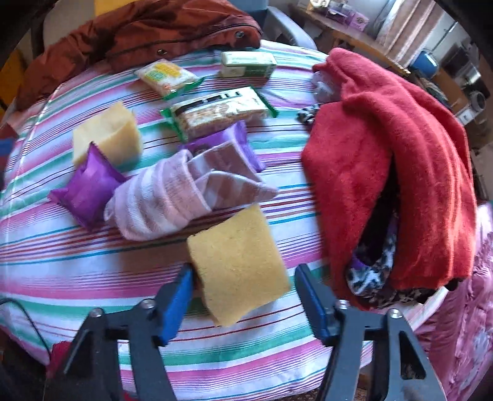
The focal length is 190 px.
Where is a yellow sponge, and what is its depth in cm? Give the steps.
Position in the image: (237, 259)
Edge pixels: (217, 225), (258, 306)
Size in pixels = sqrt((258 - 217)^2 + (306 - 225)^2) = 91 px
Actual size: about 5.6 cm
Depth = focal length * actual size / size in pixels = 190 * 5.6 / 91 = 11.7 cm
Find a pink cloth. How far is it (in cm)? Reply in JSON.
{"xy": [173, 192], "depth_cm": 10.7}
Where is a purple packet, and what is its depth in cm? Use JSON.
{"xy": [93, 184], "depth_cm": 11.4}
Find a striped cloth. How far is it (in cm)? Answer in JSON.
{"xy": [274, 336], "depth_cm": 13.1}
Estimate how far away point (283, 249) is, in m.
0.15
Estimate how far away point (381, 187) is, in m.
0.12
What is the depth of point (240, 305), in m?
0.10
